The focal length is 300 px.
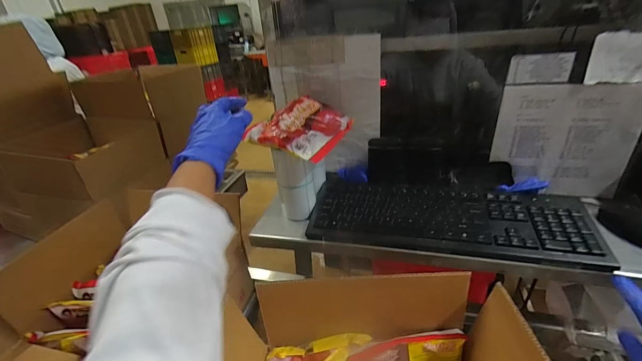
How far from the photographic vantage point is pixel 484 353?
0.396m

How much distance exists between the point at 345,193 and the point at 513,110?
1.088 feet

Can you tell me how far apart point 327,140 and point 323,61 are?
165 mm

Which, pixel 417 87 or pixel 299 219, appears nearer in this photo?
pixel 299 219

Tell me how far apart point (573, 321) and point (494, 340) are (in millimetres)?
301

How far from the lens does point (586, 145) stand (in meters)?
0.533

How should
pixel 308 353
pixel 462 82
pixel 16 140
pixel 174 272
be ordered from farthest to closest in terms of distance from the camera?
pixel 462 82 → pixel 16 140 → pixel 308 353 → pixel 174 272

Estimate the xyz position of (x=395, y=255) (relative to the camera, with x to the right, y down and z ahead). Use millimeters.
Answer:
(122, 123, 496)

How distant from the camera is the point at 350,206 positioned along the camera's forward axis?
22.10 inches

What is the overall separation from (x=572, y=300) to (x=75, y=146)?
1379 mm

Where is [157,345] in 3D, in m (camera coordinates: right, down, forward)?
(-0.099, 0.100, 0.183)

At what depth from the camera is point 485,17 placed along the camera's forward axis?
0.833 metres

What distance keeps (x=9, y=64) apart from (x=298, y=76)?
771mm

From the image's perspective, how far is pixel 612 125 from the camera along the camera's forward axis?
506 millimetres

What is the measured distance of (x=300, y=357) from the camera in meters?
0.440

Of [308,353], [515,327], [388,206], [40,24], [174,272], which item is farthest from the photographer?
[40,24]

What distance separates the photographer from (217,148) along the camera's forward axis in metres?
0.341

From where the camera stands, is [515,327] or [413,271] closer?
[515,327]

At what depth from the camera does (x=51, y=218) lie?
91.8cm

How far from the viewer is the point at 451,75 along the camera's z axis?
108.3 centimetres

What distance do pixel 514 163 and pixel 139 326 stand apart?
0.629 metres

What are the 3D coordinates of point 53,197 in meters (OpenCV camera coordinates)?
(-0.778, 0.049, 0.880)

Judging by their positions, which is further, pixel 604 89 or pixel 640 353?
pixel 604 89
